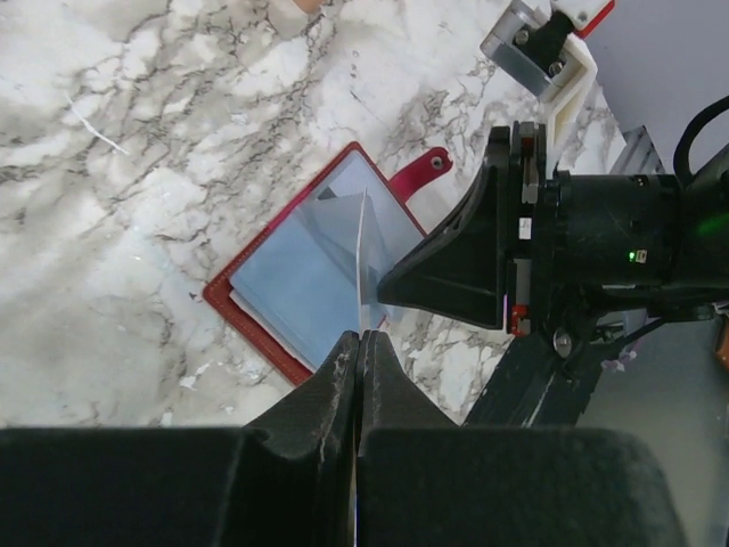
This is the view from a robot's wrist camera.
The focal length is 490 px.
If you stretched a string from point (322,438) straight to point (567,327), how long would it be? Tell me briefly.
The actual distance between point (322,438) and point (567,327) is close to 18.0 inches.
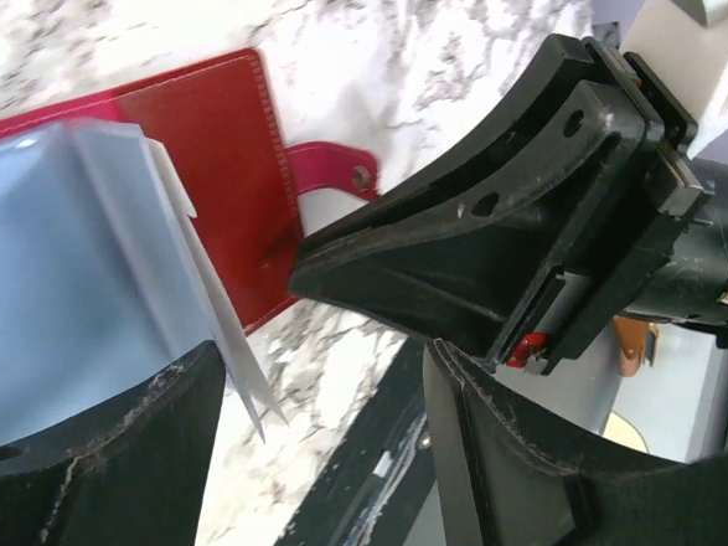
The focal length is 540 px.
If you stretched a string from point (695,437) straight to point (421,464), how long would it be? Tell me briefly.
The actual distance between point (695,437) and point (421,464) is close to 91.8 inches.
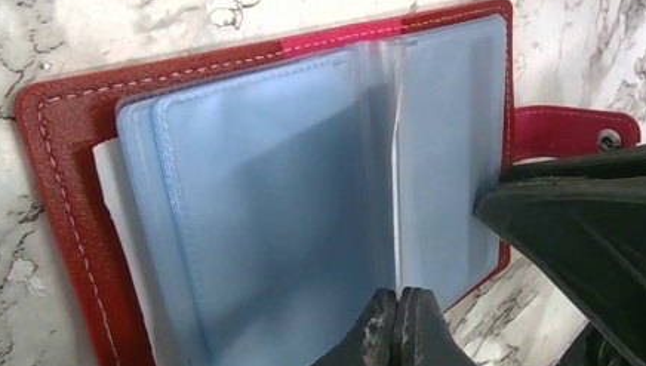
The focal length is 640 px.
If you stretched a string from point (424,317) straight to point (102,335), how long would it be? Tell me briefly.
The actual distance between point (424,317) and point (102,335) is close to 2.7 inches.
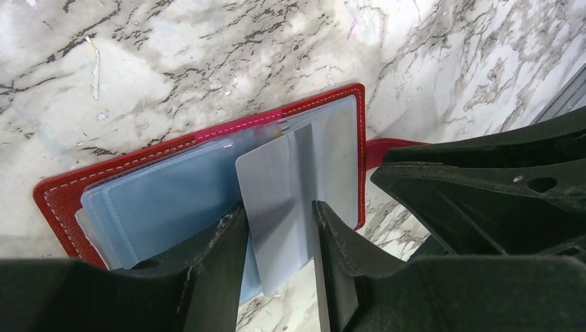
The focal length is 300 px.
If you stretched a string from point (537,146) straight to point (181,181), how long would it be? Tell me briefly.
The actual distance between point (537,146) and point (181,181) is close to 6.5 inches.
